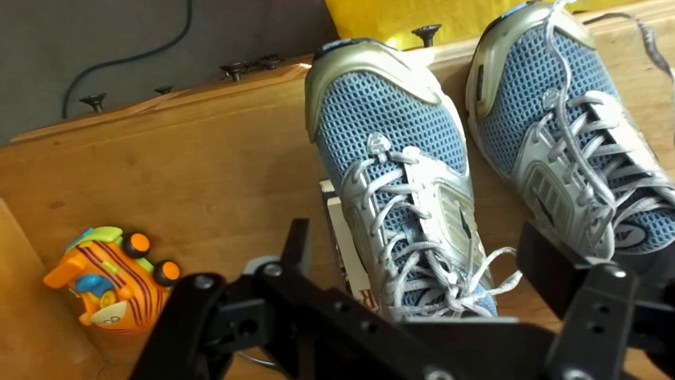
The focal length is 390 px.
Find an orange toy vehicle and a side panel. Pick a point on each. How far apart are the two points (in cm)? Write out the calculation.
Orange toy vehicle: at (124, 279), depth ≈ 38.4 cm
Side panel: at (37, 306), depth ≈ 43.1 cm
Offset across the image ≈ 12.9 cm
Depth offset = 43.1 - 38.4 = 4.7 cm
Straight-line distance = sqrt(offset across the image^2 + depth offset^2) = sqrt(12.9^2 + 4.7^2) = 13.7 cm
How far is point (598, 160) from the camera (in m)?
0.261
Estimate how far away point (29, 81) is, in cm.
114.0
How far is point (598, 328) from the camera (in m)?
0.085
